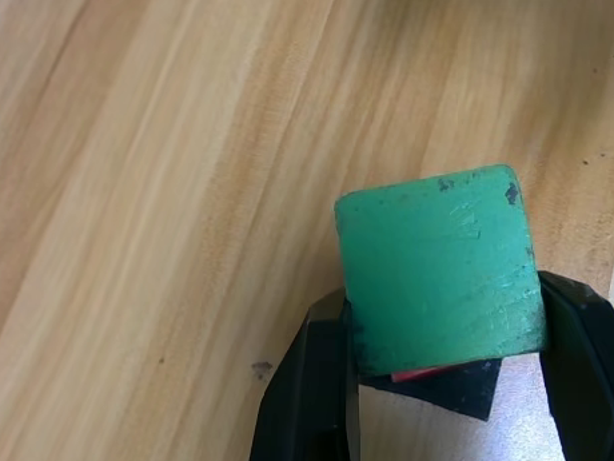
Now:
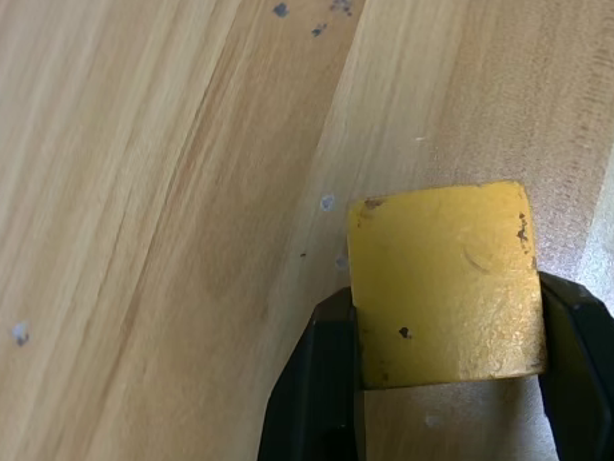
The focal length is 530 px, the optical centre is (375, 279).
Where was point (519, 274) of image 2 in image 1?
moved
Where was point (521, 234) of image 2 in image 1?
moved
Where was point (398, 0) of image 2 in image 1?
out of view
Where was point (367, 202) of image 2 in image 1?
moved
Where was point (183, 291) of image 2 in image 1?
out of view
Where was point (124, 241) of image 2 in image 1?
out of view
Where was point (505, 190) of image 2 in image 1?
moved
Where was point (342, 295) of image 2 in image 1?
on the gripper
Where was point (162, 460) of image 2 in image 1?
out of view
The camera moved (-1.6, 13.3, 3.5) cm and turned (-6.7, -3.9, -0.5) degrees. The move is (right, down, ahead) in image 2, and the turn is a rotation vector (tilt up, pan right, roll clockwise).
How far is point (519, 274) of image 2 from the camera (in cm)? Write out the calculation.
Match in image 1: it moved, so can't triangulate
Depth: about 10.8 cm
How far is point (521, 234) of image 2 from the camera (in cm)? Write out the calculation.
Match in image 1: it moved, so can't triangulate
Depth: about 10.9 cm
